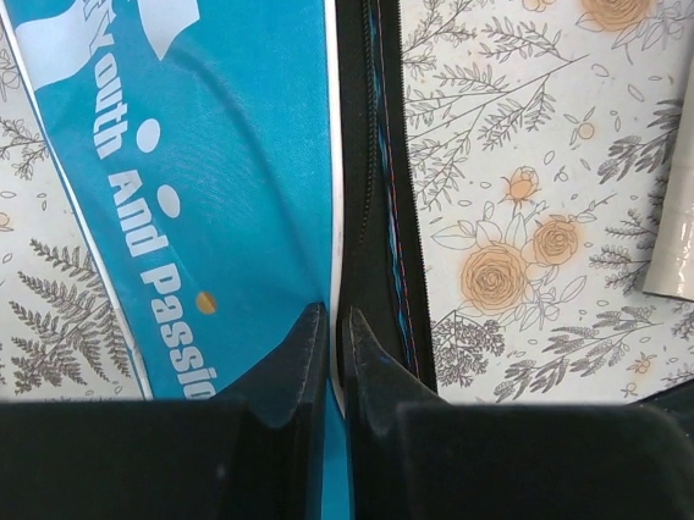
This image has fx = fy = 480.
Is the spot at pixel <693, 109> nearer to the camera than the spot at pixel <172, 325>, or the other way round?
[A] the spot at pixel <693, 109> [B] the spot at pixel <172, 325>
B
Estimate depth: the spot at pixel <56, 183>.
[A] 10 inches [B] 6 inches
A
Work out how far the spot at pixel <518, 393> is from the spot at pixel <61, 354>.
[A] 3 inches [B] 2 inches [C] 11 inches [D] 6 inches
C
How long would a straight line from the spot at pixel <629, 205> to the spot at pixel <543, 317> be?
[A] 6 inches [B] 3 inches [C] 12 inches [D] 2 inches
B
